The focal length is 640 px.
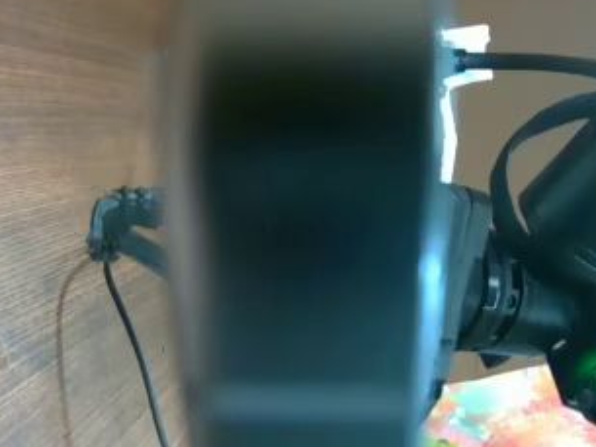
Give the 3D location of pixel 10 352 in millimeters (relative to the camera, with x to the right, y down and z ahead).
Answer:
(-137, 62, 303)

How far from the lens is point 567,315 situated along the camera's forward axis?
0.900ft

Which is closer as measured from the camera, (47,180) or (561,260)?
(561,260)

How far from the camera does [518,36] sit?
0.89 m

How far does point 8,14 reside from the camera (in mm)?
374

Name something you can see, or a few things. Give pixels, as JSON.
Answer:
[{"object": "phone", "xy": [315, 272]}]

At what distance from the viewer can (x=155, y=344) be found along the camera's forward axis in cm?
44.1

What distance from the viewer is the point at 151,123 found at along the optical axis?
528 millimetres

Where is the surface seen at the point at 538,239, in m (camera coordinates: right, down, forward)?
(0.099, 0.007, 0.257)

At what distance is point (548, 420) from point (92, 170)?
6.735ft

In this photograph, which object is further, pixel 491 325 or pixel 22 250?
pixel 22 250

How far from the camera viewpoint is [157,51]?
1.910 ft

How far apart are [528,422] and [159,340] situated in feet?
6.43

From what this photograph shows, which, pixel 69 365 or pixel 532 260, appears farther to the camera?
pixel 69 365

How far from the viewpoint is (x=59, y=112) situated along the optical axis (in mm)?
399

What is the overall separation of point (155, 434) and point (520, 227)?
272 millimetres

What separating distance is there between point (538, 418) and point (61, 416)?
207.3cm

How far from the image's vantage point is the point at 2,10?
1.218 ft
